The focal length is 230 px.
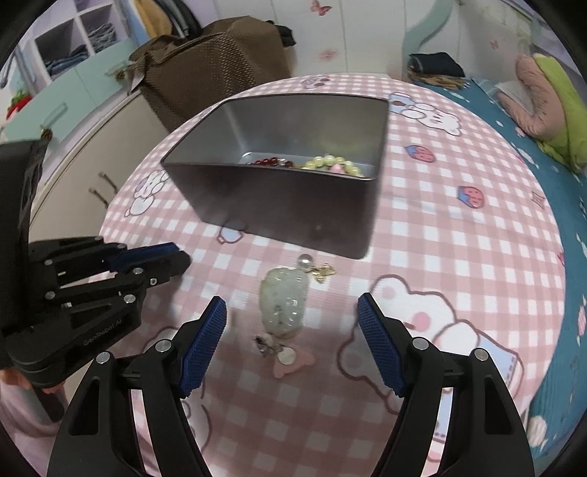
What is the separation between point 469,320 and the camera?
103mm

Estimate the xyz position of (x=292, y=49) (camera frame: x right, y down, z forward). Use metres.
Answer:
(0.021, -1.240, 1.050)

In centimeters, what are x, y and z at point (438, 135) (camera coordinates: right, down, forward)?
(17.0, -12.3, 19.6)

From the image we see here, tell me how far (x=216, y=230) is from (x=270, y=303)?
83mm

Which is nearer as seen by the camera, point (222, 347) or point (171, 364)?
point (171, 364)

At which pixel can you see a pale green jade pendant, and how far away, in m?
(283, 302), 0.132 m

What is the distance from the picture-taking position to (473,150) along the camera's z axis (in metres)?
0.176

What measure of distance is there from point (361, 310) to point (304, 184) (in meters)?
0.070

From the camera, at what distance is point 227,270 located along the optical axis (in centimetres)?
15.9

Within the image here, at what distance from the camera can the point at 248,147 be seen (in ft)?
0.722

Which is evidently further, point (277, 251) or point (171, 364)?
point (277, 251)

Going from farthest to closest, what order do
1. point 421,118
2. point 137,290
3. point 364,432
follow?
point 421,118 → point 137,290 → point 364,432

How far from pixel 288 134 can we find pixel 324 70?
1.450 m

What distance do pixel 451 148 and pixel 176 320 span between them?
0.305m

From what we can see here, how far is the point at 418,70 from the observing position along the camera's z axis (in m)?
0.846

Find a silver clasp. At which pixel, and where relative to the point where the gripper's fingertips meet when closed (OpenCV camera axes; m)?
[263, 344], offset (-0.016, 0.023, -0.004)

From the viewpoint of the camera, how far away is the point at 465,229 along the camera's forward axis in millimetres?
135

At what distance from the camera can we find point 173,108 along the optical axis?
30.17 inches

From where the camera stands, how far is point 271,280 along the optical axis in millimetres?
142
